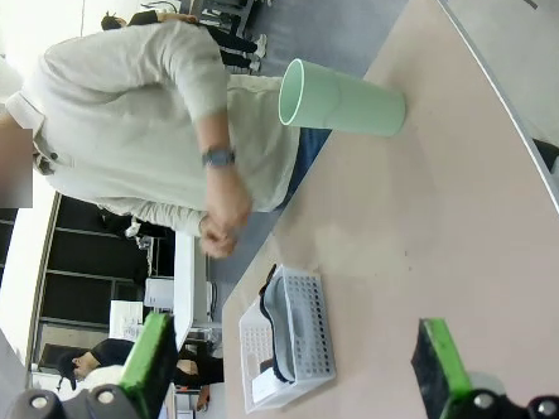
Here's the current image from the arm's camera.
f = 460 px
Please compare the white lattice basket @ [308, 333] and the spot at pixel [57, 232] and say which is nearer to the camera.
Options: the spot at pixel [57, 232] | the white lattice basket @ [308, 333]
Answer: the white lattice basket @ [308, 333]
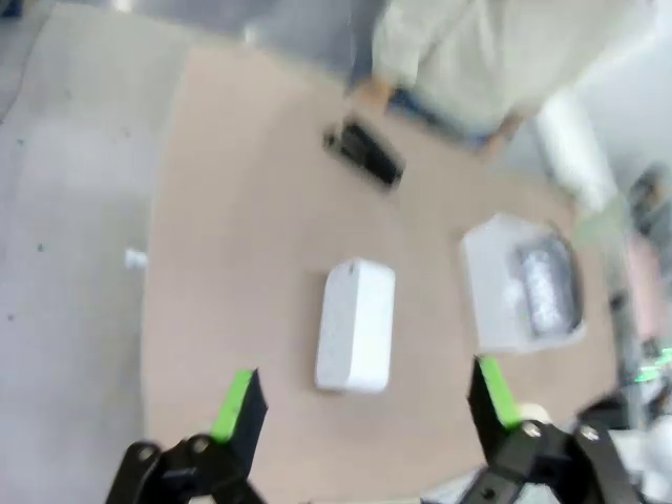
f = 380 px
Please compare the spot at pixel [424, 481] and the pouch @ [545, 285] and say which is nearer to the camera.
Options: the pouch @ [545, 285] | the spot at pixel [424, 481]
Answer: the spot at pixel [424, 481]
